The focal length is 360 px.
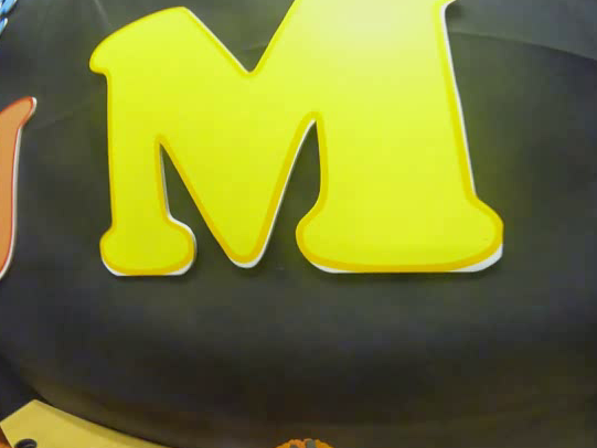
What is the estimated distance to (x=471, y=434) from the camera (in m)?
0.28

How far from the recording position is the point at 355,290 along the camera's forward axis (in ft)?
0.87

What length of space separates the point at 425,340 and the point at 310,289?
0.346ft

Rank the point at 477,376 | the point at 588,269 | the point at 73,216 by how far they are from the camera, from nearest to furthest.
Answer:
the point at 588,269 < the point at 477,376 < the point at 73,216

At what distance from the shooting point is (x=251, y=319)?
0.953 ft

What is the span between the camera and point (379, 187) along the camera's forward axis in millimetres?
254

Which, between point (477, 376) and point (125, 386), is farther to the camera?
point (125, 386)

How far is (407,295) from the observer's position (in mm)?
256

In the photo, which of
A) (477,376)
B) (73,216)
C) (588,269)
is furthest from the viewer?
(73,216)

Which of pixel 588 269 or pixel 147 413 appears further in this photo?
pixel 147 413

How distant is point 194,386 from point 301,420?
0.12 metres

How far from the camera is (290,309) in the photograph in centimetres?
28.0

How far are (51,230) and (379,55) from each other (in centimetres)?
39.8

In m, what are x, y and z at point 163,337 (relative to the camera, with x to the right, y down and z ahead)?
(-0.136, 0.123, 0.318)

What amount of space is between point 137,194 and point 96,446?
51.7 cm

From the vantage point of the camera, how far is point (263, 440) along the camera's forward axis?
0.35 m

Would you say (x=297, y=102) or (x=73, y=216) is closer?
(x=297, y=102)

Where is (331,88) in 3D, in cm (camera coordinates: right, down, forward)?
(2.5, -12.1, 25.7)

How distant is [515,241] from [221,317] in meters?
0.26

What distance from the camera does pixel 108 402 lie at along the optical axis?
0.40 metres

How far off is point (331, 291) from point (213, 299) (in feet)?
0.35

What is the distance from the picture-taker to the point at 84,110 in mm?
327

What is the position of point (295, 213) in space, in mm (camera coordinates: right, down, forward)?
(-3, -9, 271)
